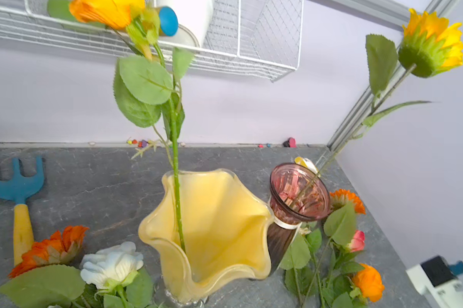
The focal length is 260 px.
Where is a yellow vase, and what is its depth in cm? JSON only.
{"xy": [227, 217], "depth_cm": 34.0}
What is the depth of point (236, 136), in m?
0.73
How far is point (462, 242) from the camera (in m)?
0.59
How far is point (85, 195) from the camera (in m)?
0.48
